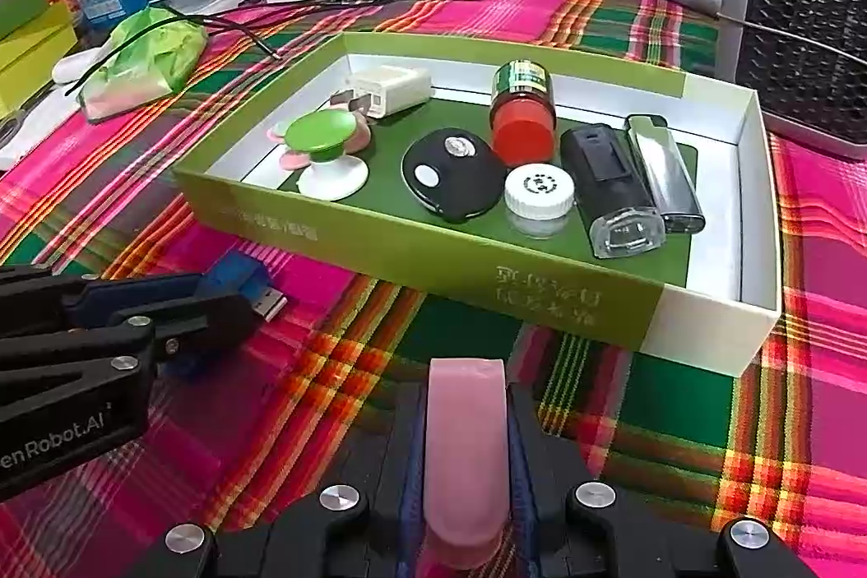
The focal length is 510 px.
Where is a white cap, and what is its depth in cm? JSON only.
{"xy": [537, 190], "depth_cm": 18.6}
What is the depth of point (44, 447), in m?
0.074
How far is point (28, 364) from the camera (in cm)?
8.6
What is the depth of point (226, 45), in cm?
39.5
